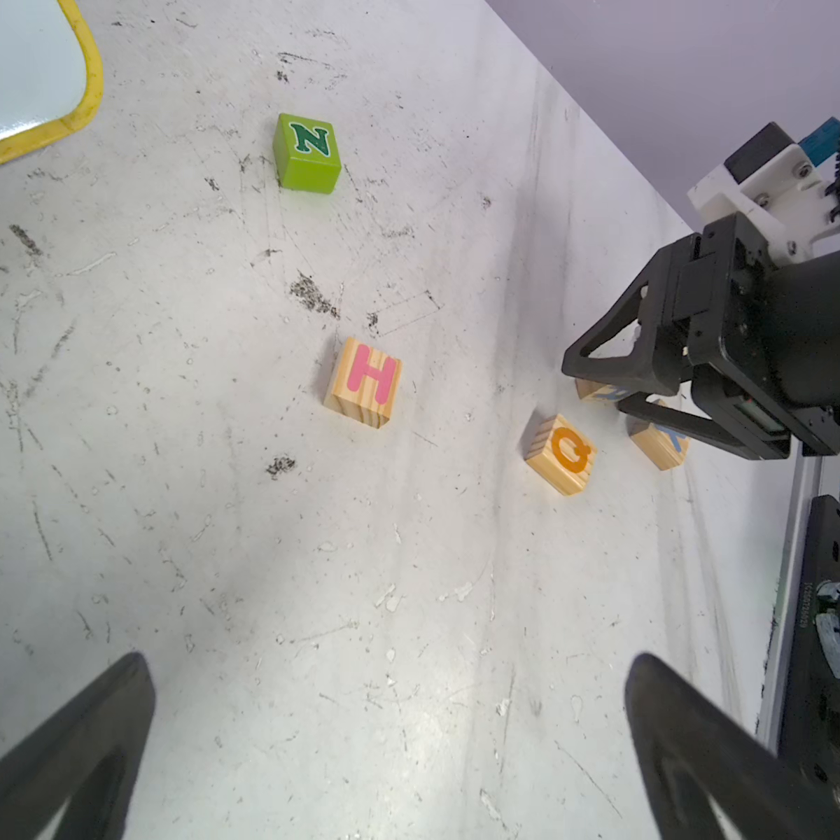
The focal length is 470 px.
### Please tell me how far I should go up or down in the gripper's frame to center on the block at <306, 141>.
Up 0.096 meters.

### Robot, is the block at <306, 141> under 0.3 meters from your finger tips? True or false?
True.

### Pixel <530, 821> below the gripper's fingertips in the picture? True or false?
True.

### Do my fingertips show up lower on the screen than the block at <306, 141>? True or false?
True.

